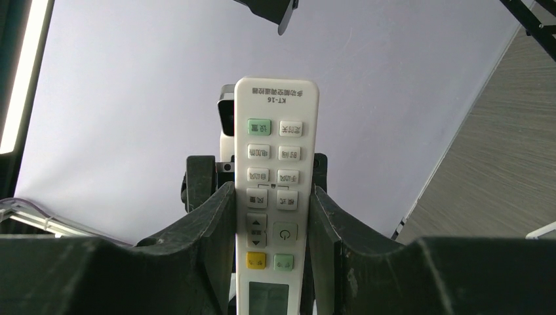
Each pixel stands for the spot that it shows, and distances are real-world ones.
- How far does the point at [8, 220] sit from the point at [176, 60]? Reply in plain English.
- The point at [176, 60] and the point at [8, 220] are 24.7 in apart.
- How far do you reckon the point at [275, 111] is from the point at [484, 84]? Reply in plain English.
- The point at [275, 111] and the point at [484, 84] sit about 26.6 in from each other.
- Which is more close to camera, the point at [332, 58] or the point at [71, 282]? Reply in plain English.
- For the point at [332, 58] versus the point at [71, 282], closer to the camera is the point at [71, 282].
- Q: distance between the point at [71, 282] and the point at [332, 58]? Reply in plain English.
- distance from the point at [71, 282] to the point at [332, 58] is roughly 27.0 in
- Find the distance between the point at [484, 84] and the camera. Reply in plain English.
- The distance between the lens and the point at [484, 84] is 23.9 in.
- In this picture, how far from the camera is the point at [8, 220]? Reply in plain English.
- The distance from the camera to the point at [8, 220] is 29.4 in.
